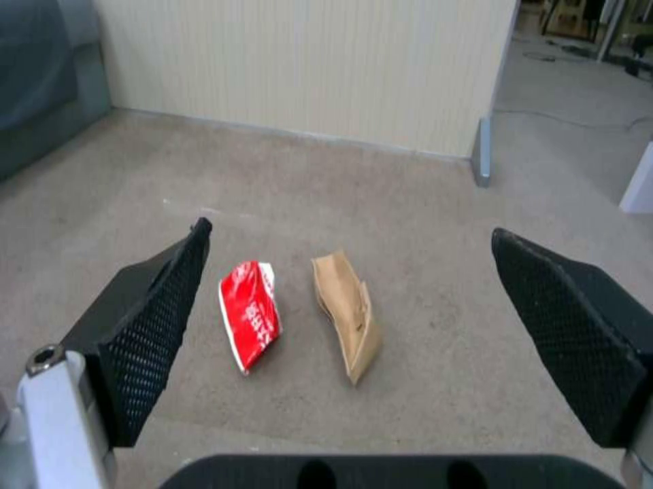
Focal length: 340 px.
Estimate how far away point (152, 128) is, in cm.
106.8
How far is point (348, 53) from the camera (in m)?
0.993
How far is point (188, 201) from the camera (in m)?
0.805
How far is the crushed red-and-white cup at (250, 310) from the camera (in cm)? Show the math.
True size: about 15.0 cm
Edge pixels: (243, 262), (257, 359)
Apparent size = sqrt((257 - 243)^2 + (359 - 262)^2) = 98 px
Distance = focal length * true size / apparent size = 340 * 15.0 / 98 = 52.0 cm
